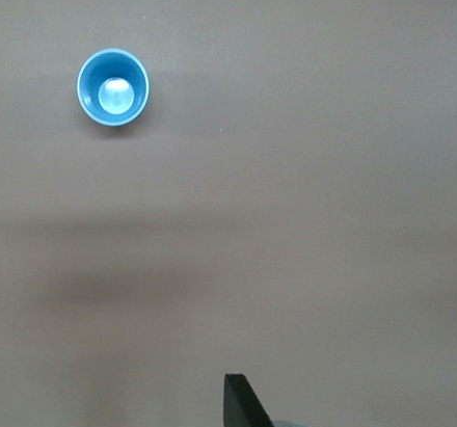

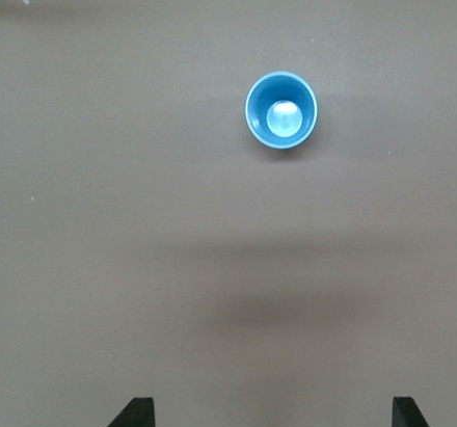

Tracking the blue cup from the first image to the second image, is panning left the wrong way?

yes

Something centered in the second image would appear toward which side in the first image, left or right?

left

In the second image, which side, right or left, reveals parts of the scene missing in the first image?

left

